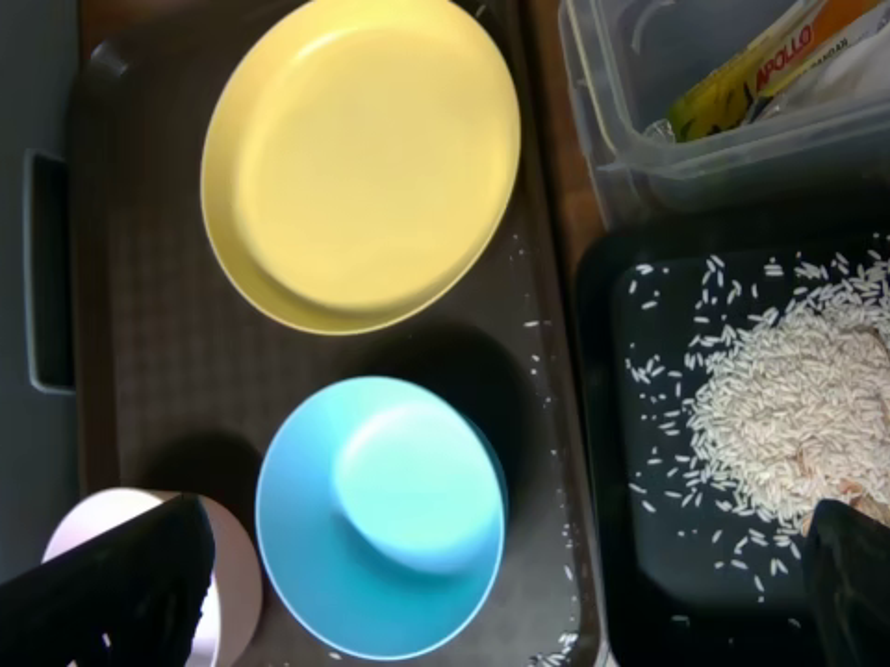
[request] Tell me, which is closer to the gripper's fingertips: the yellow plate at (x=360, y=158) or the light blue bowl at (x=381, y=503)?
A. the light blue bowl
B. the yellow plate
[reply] A
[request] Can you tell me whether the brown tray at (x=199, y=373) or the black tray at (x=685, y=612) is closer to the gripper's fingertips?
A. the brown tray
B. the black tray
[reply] B
